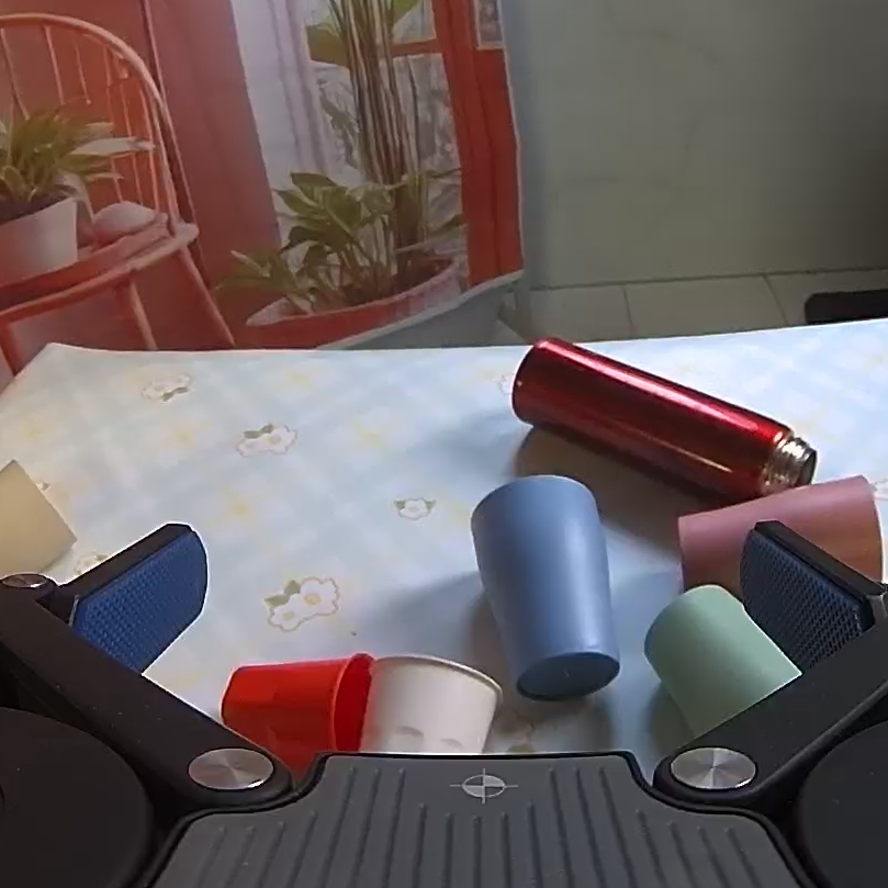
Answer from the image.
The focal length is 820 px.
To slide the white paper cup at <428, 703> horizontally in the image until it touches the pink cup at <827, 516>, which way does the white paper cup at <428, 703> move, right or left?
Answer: right
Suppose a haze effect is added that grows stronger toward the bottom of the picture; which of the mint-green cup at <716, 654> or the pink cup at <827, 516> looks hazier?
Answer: the mint-green cup
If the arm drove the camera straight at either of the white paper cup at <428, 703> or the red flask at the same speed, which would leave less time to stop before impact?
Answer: the white paper cup
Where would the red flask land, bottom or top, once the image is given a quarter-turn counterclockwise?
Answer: top
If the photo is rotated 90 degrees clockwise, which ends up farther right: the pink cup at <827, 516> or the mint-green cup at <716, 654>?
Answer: the pink cup
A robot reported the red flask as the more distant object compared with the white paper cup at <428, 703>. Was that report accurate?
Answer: yes
